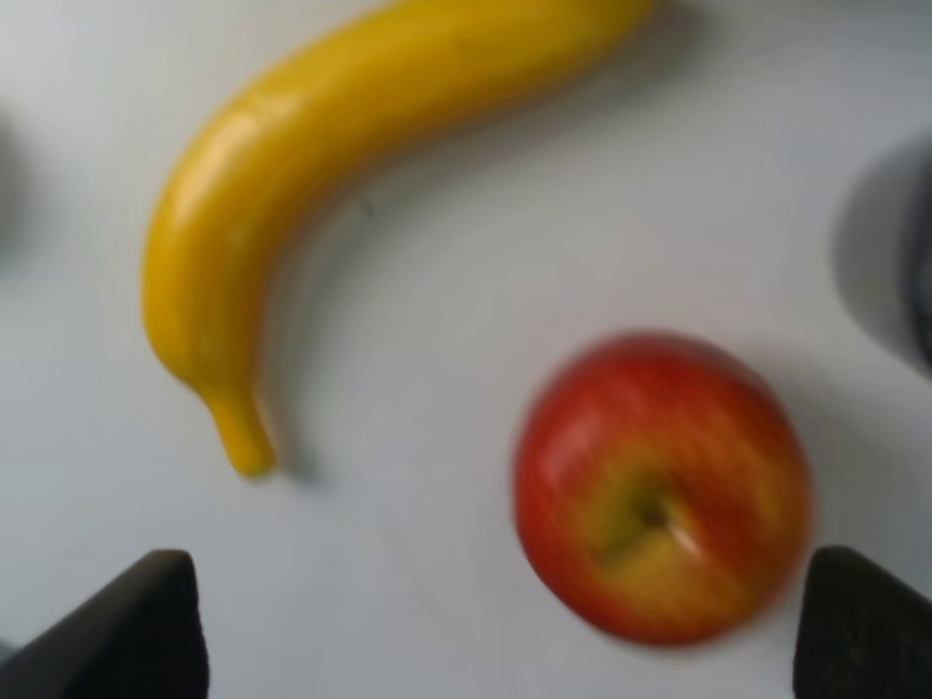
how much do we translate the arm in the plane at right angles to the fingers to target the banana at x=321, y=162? Left by 4.7 centimeters and up by 2.7 centimeters
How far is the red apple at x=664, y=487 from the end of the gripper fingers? 10.6 centimeters
